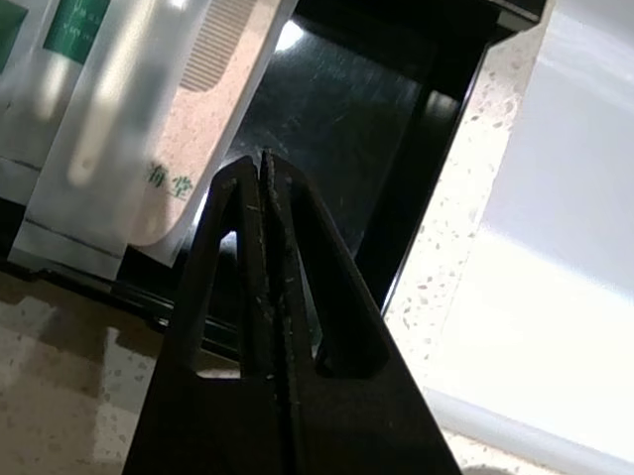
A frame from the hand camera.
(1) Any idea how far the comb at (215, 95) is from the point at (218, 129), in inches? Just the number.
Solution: 0.5
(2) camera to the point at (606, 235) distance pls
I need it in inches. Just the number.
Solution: 20.1
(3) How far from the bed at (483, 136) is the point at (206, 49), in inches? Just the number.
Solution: Can't see any bed.
